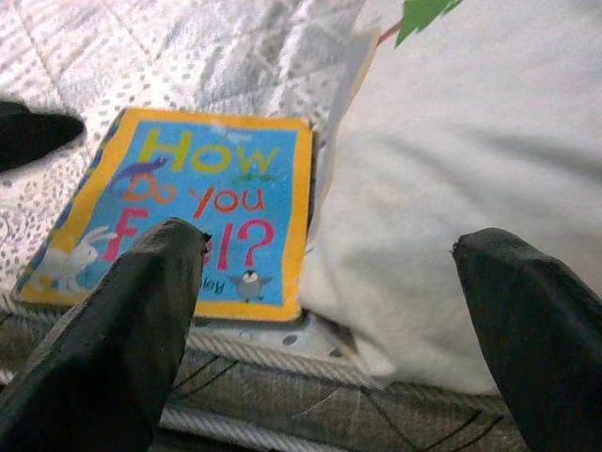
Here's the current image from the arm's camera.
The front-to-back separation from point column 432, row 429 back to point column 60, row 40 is 24 cm.
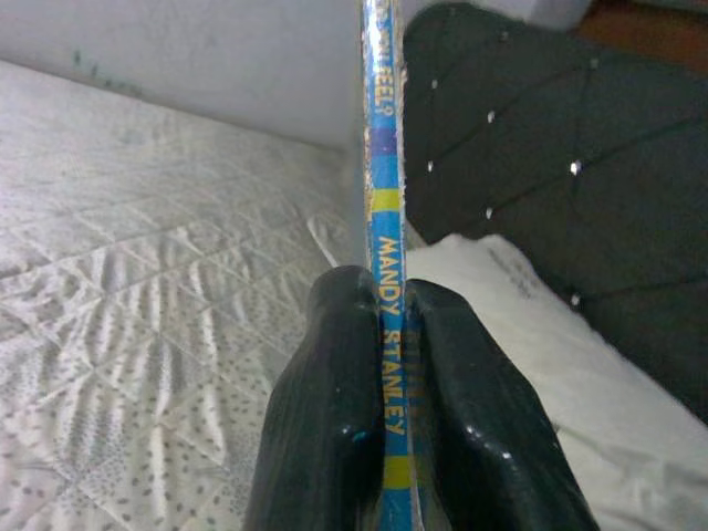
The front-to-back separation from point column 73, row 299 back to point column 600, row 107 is 23 cm.
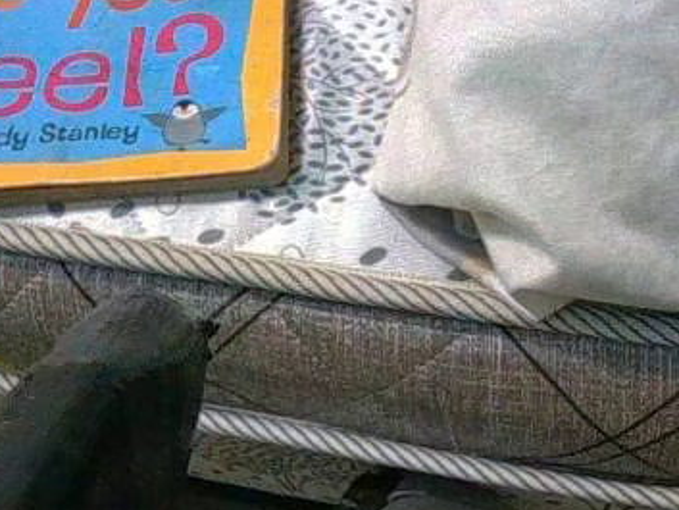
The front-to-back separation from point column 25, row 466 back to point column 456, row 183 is 14 cm.
